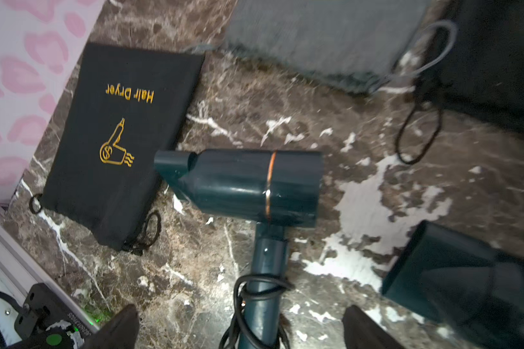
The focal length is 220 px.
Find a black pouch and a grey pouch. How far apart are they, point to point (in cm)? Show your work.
Black pouch: pixel (136, 86), depth ≈ 30.4 cm
Grey pouch: pixel (341, 42), depth ≈ 22.9 cm
Difference in the image plane ≈ 25.4 cm
Depth difference = 30.4 − 22.9 = 7.5 cm
Distance = √(difference in the image plane² + depth difference²) = √(25.4² + 7.5²) = 26.5 cm
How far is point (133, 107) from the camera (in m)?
0.30
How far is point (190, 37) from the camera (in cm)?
30.1
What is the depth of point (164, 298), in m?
0.26
